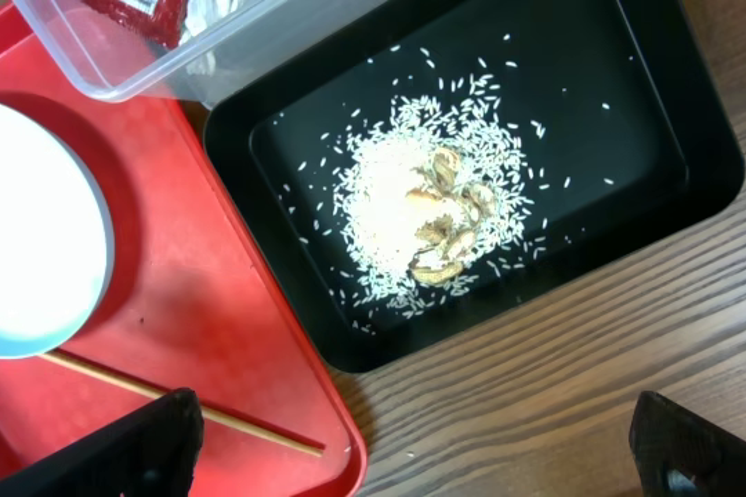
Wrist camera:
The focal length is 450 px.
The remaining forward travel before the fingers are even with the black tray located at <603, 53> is 22 centimeters.
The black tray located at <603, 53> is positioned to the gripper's right.
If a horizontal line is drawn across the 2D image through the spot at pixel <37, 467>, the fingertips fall above it.
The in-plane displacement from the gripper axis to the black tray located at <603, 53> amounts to 11 centimeters right and 7 centimeters up.
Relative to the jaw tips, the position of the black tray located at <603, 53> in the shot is higher.
